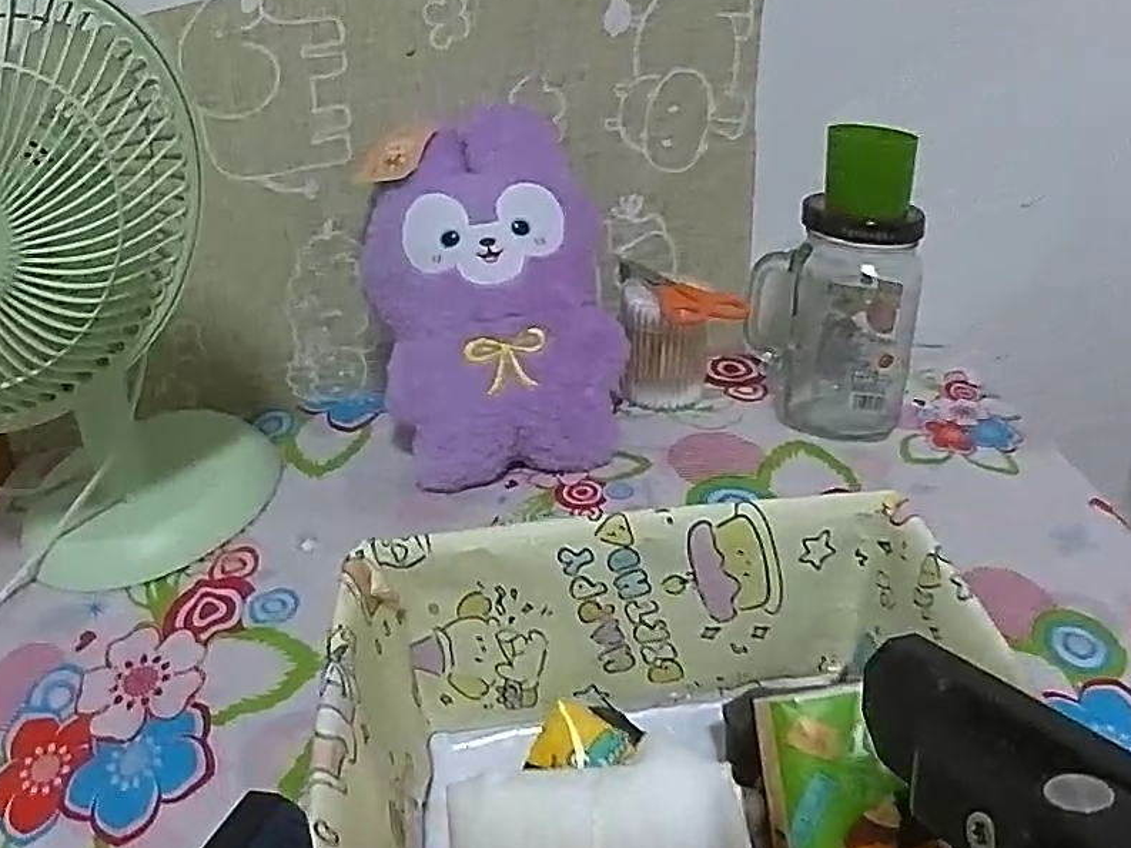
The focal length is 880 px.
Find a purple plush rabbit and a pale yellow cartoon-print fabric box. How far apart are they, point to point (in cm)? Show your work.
Purple plush rabbit: pixel (481, 248), depth ≈ 45.0 cm
Pale yellow cartoon-print fabric box: pixel (648, 609), depth ≈ 30.8 cm
Gap across the image ≈ 20.7 cm
Depth gap = 45.0 - 30.8 = 14.2 cm
Distance = sqrt(gap across the image^2 + depth gap^2) = sqrt(20.7^2 + 14.2^2) = 25.1 cm
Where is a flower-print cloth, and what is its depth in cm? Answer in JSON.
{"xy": [46, 781], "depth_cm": 30.3}
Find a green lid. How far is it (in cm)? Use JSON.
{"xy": [869, 164], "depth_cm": 44.0}
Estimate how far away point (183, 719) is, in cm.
33.9
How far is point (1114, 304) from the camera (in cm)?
68.8
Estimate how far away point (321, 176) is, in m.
0.486
